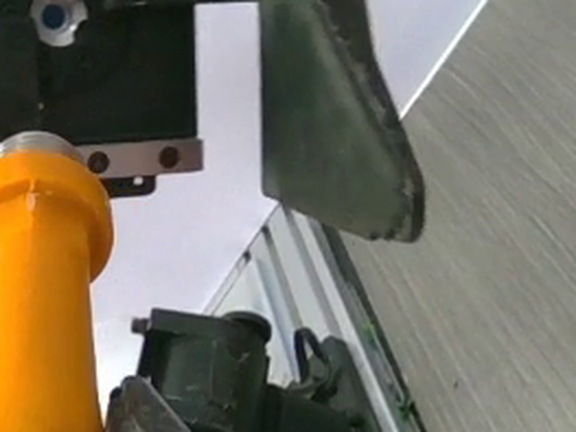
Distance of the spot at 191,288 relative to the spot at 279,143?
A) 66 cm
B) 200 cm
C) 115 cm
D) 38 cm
A
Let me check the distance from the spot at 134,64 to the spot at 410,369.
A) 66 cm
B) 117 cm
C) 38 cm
C
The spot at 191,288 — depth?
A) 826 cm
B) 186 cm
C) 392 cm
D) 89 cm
D
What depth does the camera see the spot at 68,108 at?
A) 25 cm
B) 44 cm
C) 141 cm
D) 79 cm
A
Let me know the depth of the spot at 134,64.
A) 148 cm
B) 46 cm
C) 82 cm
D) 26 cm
D
